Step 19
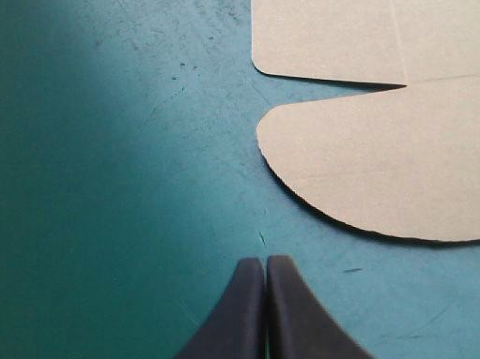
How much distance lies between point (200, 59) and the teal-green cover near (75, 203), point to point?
About 133 millimeters, straight-line.
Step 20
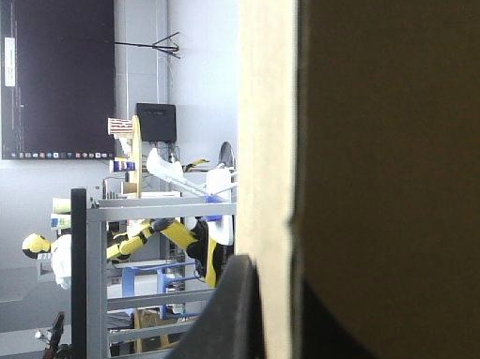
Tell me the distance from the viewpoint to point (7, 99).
Roughly 3950 millimeters.
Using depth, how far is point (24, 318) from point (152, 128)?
~1935 millimeters
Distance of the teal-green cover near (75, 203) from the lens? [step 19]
About 299 millimeters.
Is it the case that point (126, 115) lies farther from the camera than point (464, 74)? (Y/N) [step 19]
Y
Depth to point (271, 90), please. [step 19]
It's roughly 310 millimeters from the lens.
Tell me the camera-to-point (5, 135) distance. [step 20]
Around 3949 millimeters.
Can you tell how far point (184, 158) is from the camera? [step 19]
298 millimeters.
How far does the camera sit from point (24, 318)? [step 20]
Roughly 3985 millimeters from the viewpoint.
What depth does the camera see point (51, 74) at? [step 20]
4052 millimeters from the camera.
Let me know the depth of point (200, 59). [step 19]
I'd estimate 338 millimeters.
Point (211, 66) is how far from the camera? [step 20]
It's 3604 millimeters away.
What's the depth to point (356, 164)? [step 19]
Roughly 268 millimeters.
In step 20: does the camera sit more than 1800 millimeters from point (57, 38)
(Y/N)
Y
